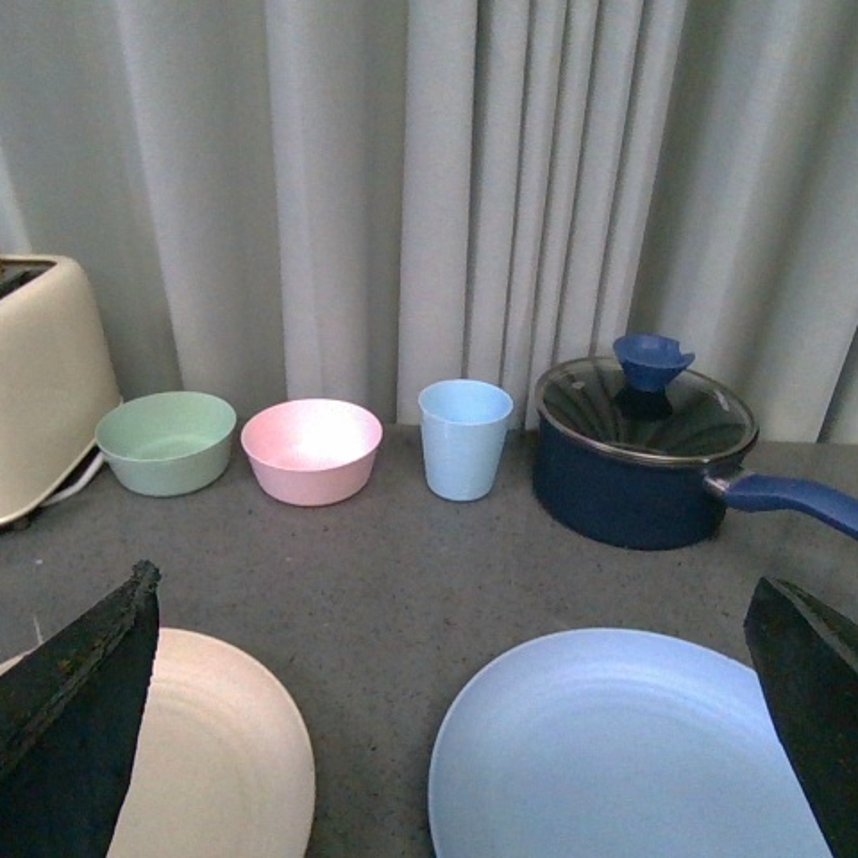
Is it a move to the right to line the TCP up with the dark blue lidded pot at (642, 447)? yes
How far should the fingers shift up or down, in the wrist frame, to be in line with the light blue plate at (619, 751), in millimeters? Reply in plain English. Shift 270 millimeters down to line up.
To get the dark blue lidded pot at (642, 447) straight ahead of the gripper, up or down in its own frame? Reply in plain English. Go down.
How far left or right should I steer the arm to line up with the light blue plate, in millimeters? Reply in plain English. 116 millimeters to the right.
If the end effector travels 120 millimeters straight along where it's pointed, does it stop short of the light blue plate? yes
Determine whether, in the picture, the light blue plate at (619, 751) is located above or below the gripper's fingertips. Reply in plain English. In the picture, the light blue plate at (619, 751) is below the gripper's fingertips.
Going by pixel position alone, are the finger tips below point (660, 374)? Yes.
